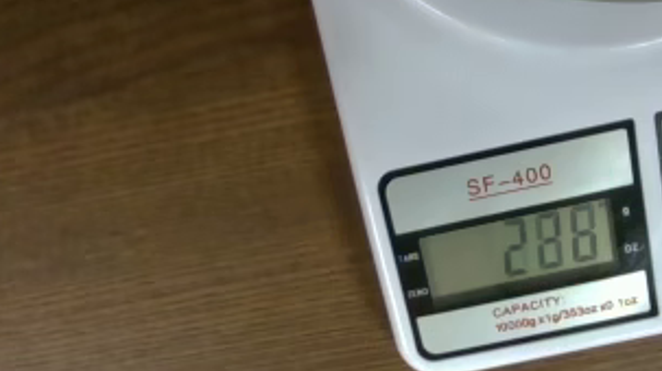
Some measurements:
Tell me how far into the scene the spot at pixel [173, 267] sits, measured from the camera. Measure in millimeters. Reply in plain English.
Somewhere near 224 mm.

Tell me how far into the scene the spot at pixel [625, 145] sits, measured from the camera. Measure in millimeters. Reply in plain English.
Somewhere near 178 mm.

Tell me how far into the scene the spot at pixel [280, 145] sits, measured from the camera. Measure in millimeters. Reply in plain English.
Somewhere near 215 mm.

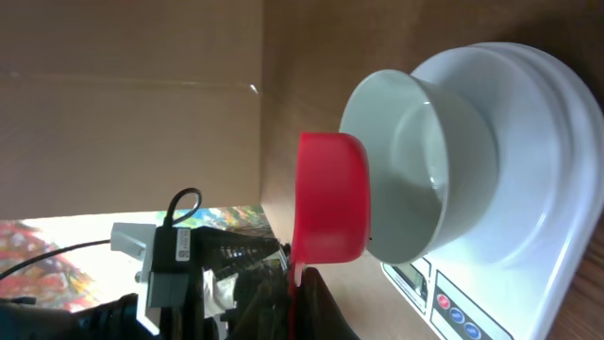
Tell me how far into the scene the spot at pixel [105, 121] sits, measured from the camera. Measure in millimeters. Reply in plain English.
Somewhere near 866 mm.

Tell me how far into the scene the spot at pixel [169, 177] sits, measured from the camera. Measure in millimeters. Reply in plain English.
Somewhere near 986 mm.

Tell me how far into the scene the spot at pixel [166, 289] sits, measured from the camera. Measure in millimeters. Reply in plain English.
Somewhere near 200 mm.

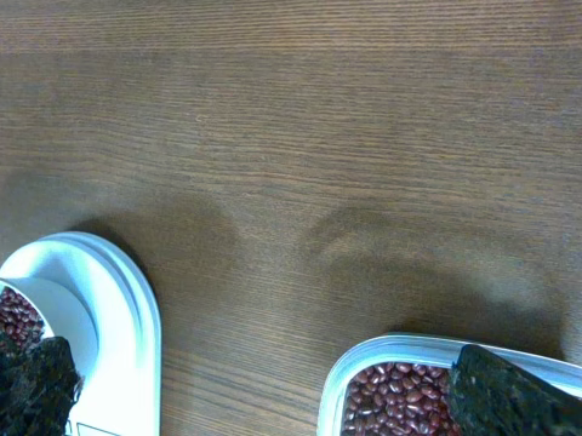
Tell me how far into the scene the spot at pixel [449, 120] sits, measured from the camera. Measure in millimeters. Reply in plain English.
Somewhere near 254 mm.

Tell me how far into the scene the spot at pixel [517, 201] sits, measured from the camera. Measure in millimeters. Reply in plain English.
Somewhere near 249 mm.

Tell me how far into the scene the spot at pixel [469, 198] sits, measured from the camera. Measure in millimeters. Reply in plain English.
Somewhere near 256 mm.

